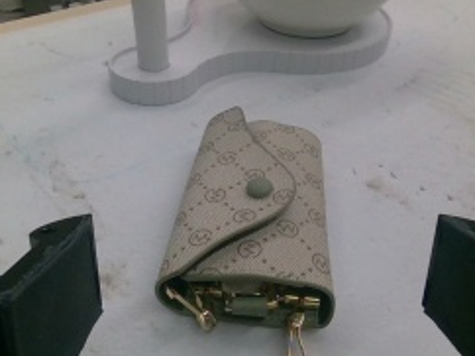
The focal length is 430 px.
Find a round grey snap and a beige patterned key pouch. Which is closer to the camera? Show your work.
Round grey snap: pixel (260, 185), depth ≈ 17.0 cm
Beige patterned key pouch: pixel (246, 270), depth ≈ 14.8 cm
Comparison: 14.8 < 17.0
Closer to the camera: beige patterned key pouch
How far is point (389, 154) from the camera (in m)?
0.243
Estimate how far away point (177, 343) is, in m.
0.157
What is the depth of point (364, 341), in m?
0.160
